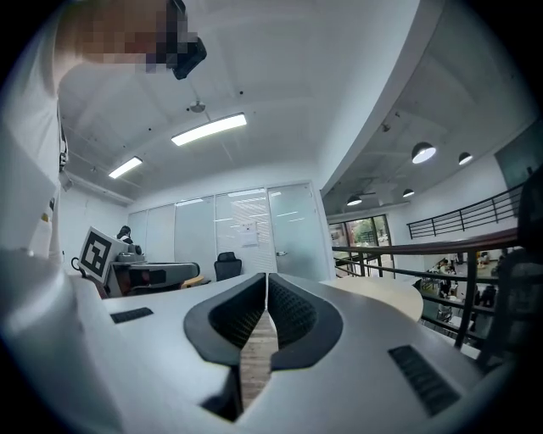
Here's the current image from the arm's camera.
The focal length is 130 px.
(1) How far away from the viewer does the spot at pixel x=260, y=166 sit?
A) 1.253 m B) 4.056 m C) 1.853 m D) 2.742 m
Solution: D
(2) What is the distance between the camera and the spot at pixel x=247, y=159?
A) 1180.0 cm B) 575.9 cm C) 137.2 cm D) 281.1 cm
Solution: D
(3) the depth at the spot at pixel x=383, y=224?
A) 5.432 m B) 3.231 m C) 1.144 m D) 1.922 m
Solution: A
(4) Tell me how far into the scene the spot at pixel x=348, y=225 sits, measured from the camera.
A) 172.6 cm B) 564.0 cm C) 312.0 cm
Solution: B
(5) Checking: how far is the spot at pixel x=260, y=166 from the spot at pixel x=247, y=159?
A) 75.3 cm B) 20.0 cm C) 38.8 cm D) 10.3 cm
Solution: C
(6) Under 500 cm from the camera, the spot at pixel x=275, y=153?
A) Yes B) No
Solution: A
